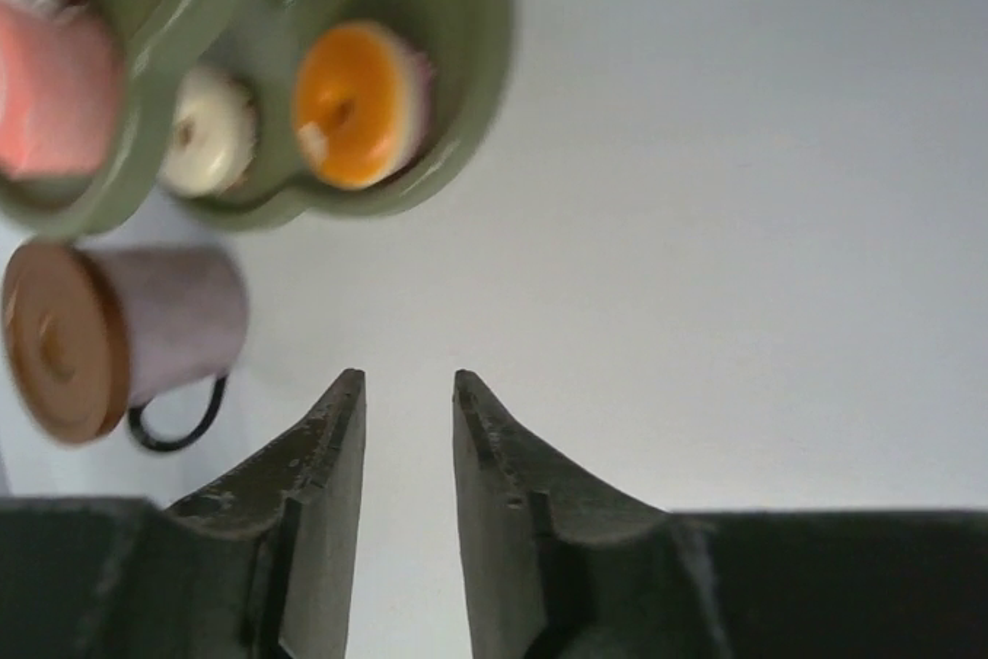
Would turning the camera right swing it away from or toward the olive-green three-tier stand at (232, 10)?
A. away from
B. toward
A
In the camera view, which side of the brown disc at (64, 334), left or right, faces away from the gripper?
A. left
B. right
A
